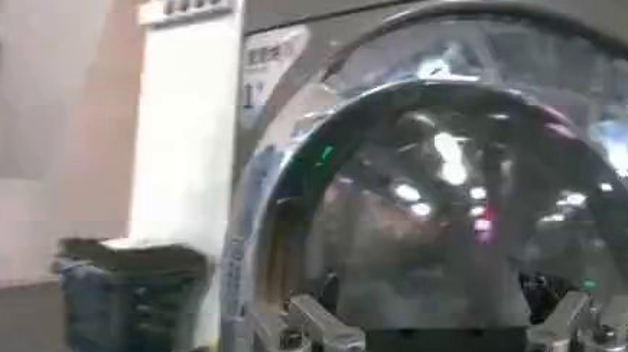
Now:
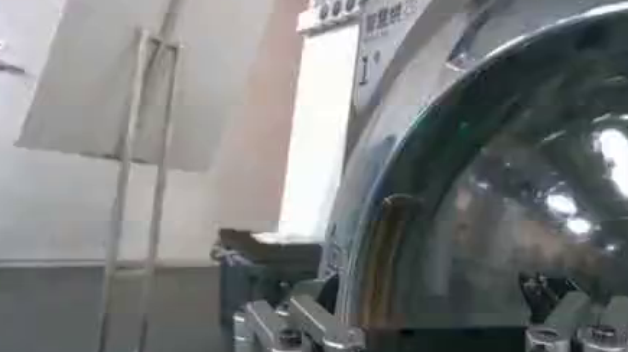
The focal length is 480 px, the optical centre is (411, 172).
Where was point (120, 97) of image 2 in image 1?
out of view
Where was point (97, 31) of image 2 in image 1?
out of view
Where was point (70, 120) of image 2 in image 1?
out of view
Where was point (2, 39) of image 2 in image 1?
out of view
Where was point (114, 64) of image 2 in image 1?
out of view
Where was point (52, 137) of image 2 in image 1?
out of view
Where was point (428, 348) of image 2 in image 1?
on the gripper
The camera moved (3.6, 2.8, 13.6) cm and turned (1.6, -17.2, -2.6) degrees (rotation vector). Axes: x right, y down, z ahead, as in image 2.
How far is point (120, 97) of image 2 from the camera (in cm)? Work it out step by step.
Same point in image 1: out of view, so can't triangulate
Depth by eye ≈ 130.2 cm
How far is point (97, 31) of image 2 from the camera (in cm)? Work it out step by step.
Same point in image 1: out of view, so can't triangulate
Depth by eye ≈ 121.5 cm
